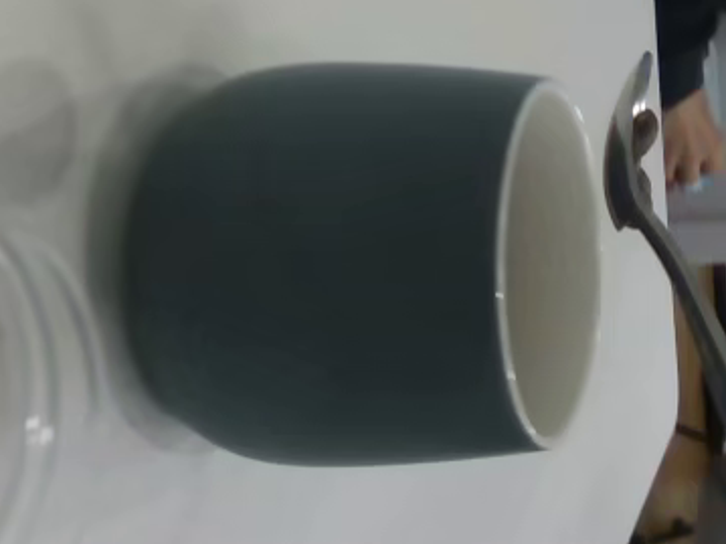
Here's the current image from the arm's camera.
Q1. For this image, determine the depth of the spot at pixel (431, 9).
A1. That's 45.9 cm.

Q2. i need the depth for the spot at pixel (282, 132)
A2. It's about 26.1 cm away.

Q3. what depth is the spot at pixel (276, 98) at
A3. I'd estimate 27.1 cm.

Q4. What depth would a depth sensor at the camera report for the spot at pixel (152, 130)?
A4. The spot at pixel (152, 130) sits about 29.1 cm away.

